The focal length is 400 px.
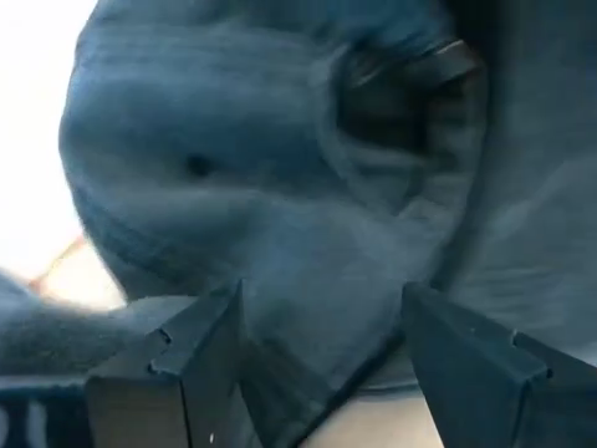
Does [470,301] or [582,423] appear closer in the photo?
[582,423]

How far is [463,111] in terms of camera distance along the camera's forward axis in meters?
0.169

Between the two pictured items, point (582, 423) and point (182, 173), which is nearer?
point (582, 423)

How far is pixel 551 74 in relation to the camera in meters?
0.178

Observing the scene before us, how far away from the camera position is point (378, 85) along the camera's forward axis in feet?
0.532

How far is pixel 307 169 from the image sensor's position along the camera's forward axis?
150mm

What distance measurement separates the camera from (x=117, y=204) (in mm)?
140

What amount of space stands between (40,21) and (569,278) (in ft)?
0.847

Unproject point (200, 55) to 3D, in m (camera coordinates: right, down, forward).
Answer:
(-0.036, -0.062, 0.148)

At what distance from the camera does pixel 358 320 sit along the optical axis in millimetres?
137

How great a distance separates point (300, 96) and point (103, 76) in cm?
7.2

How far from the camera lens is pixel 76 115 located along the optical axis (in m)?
0.144

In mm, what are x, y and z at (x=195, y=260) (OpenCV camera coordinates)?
(-35, 13, 138)

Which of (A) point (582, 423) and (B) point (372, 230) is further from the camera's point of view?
(B) point (372, 230)

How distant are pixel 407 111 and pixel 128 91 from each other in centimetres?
10.9

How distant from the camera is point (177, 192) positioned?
145 millimetres

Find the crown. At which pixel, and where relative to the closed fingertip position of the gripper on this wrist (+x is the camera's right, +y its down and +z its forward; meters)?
(261, 187), offset (-0.022, -0.034, 0.041)

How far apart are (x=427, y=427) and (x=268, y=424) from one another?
0.228ft
